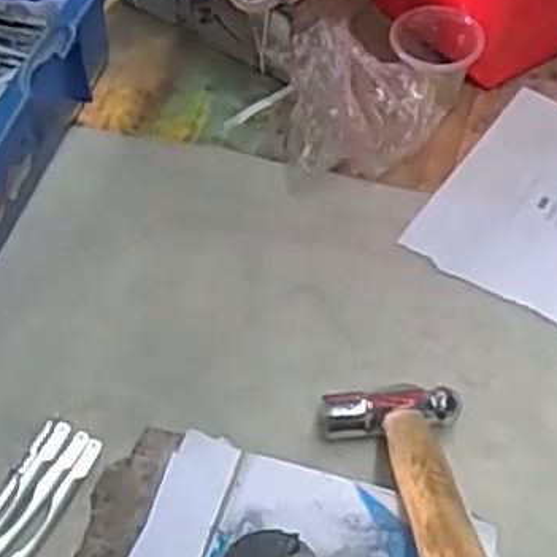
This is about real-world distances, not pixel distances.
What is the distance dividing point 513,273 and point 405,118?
0.11 m

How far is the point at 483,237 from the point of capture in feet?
1.54

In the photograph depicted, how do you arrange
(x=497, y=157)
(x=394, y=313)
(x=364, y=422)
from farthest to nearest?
1. (x=497, y=157)
2. (x=394, y=313)
3. (x=364, y=422)

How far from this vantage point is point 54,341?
444 millimetres

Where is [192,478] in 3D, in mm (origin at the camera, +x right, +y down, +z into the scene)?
(-34, 79, 364)

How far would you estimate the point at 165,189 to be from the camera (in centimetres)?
48.9

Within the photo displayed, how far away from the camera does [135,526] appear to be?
13.91 inches

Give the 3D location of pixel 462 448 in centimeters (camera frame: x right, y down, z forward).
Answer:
(8.3, 7.6, 40.8)

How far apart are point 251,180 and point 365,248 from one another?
0.251 ft

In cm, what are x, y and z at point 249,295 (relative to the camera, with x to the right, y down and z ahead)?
(-1.5, 0.9, 46.0)

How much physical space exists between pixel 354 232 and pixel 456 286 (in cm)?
6.1

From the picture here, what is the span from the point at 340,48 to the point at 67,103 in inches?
6.14

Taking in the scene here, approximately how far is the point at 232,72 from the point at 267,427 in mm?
231

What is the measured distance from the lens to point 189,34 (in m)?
0.56

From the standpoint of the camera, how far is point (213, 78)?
21.27 inches

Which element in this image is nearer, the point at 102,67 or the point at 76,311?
the point at 76,311

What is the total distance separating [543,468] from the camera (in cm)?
40.4

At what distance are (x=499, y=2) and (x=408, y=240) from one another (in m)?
0.14

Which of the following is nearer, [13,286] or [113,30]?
[13,286]

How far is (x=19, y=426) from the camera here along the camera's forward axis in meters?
0.42

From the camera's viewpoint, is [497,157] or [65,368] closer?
[65,368]

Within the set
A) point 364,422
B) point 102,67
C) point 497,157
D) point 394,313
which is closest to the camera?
point 364,422

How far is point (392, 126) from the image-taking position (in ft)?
1.62
